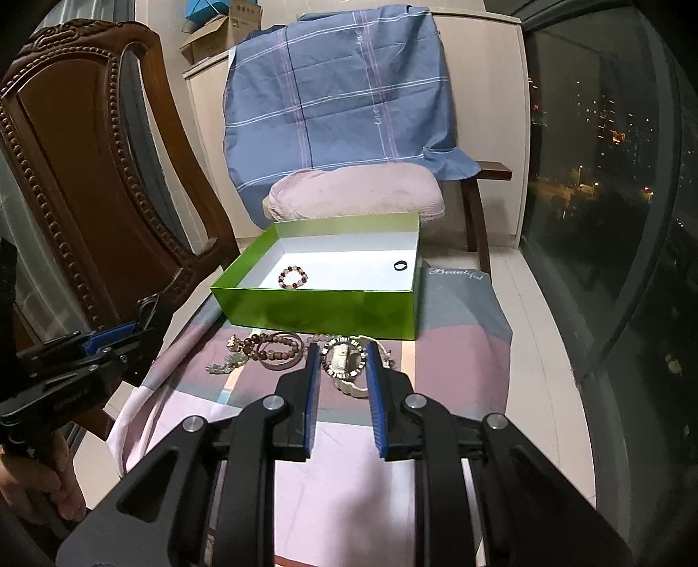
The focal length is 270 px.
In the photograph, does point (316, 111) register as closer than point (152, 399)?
No

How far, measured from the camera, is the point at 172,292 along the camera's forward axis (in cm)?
32.9

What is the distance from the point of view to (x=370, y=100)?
2.824 feet

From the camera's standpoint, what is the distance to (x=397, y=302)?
0.270m

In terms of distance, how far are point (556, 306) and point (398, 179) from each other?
76.1 centimetres

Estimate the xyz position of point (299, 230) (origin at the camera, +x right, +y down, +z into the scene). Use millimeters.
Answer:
(-84, -99, 487)

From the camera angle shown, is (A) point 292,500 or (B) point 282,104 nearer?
(A) point 292,500

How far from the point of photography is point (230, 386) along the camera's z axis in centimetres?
28.9

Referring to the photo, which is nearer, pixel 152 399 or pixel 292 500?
pixel 292 500

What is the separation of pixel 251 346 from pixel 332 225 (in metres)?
0.246

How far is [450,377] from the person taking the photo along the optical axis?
9.80 inches

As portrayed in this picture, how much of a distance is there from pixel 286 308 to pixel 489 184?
107.0 cm

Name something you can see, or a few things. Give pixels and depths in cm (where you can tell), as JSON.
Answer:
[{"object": "white watch", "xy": [343, 362], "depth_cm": 25.2}, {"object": "box", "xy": [323, 314], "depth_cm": 31.0}, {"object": "pink cushion", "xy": [354, 192], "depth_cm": 53.0}, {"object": "dark window", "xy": [611, 175]}]

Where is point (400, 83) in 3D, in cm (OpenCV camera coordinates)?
(20.9, -76.0, 79.7)

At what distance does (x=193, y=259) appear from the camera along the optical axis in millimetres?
370

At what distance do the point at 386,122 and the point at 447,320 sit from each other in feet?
2.927

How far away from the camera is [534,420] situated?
0.515 metres

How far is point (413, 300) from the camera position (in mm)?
265
